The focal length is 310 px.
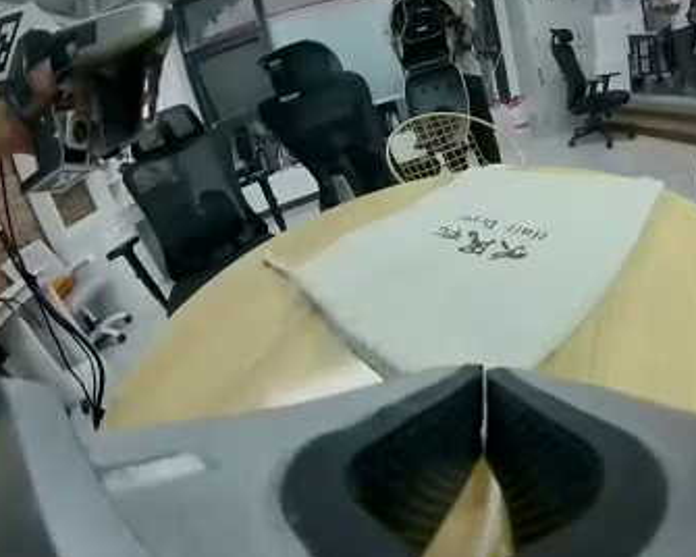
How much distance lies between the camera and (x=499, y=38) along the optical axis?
2753 millimetres

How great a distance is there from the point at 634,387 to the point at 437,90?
1.525 meters

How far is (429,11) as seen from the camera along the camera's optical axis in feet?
3.799

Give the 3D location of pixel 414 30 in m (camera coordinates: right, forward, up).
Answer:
(0.229, 1.229, 1.188)

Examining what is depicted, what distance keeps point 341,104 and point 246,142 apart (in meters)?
2.992

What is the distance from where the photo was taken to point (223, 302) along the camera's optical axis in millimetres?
410

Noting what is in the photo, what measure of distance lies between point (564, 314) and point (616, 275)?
54mm

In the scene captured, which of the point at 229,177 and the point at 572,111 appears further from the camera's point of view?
the point at 572,111

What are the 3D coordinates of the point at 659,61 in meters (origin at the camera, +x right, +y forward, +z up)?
(3.714, 2.002, 2.713)

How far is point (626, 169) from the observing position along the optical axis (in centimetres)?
152.4

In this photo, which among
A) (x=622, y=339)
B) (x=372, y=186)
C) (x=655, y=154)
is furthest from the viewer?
(x=655, y=154)

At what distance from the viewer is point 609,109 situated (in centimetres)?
187.7

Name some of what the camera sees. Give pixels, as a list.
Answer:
- bag (474, 250)

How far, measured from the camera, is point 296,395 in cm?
24.3

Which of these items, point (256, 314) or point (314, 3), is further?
point (314, 3)

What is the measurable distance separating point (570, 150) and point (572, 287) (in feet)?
9.461

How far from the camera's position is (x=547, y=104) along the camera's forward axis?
8.493ft

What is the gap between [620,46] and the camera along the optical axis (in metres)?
2.098
